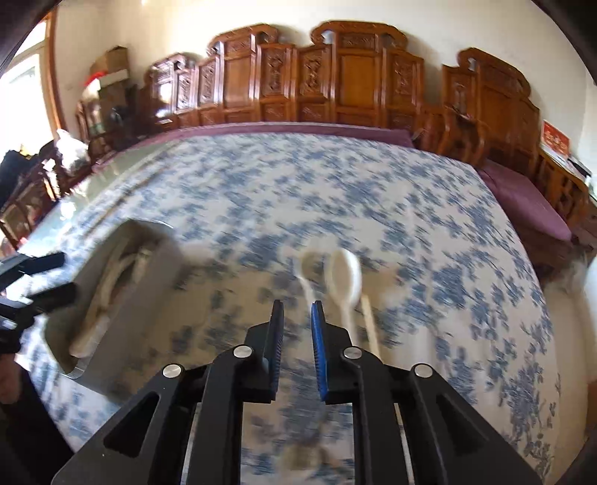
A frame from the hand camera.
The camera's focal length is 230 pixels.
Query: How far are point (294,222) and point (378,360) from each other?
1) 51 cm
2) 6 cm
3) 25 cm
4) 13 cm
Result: 3
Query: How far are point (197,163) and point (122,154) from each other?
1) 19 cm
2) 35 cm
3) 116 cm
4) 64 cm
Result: 4
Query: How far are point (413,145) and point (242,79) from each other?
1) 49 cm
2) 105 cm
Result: 2
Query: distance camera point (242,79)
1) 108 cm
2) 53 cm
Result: 1
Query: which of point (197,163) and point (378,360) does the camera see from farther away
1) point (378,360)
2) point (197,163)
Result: 2
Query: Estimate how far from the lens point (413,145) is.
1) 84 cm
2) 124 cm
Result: 1
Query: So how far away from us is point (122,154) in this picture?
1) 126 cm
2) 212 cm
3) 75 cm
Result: 3
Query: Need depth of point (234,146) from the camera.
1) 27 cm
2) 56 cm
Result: 2
